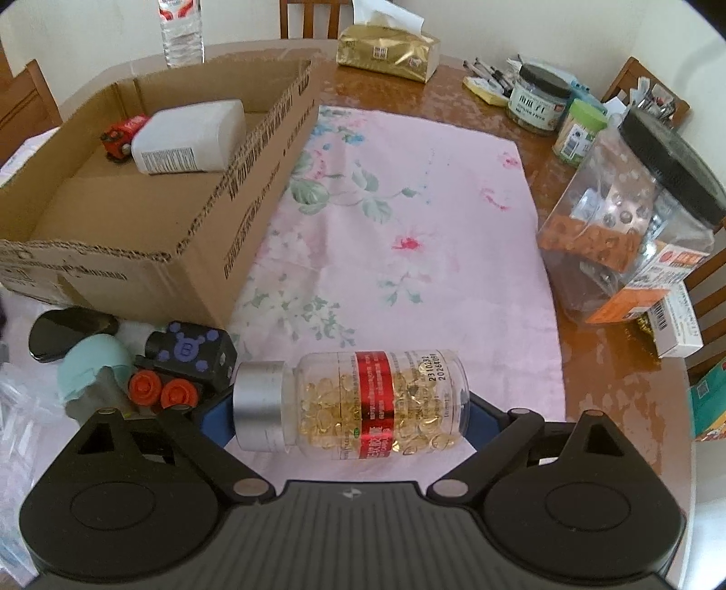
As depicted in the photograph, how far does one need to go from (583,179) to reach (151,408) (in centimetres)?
30.1

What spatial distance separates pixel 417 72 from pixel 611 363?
41.0 centimetres

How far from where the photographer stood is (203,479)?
0.195 feet

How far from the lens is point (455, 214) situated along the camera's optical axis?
0.248 m

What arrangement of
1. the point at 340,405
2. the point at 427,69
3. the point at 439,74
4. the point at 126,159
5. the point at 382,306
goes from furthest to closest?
the point at 439,74, the point at 427,69, the point at 126,159, the point at 382,306, the point at 340,405

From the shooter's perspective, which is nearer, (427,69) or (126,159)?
(126,159)

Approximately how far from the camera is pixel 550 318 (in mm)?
208

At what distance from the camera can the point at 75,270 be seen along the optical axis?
0.133 m

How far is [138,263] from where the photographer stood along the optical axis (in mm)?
121

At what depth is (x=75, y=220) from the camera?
0.210 metres

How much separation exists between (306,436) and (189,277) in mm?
81

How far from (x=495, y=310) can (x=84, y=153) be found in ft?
1.377

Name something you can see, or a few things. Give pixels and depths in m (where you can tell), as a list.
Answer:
- clear capsule bottle [358, 401]
- black toy train car [190, 358]: 0.153 m
- big clear jar [635, 218]
- gold tissue pack [388, 50]: 0.348 m

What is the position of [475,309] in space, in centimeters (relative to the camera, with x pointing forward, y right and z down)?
(20.8, 8.0, -0.1)

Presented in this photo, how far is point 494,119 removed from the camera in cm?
34.5

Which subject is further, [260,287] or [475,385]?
[260,287]

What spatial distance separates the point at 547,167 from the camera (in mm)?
304

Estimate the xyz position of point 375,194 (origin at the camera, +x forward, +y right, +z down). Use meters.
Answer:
(0.252, 0.019, -0.091)
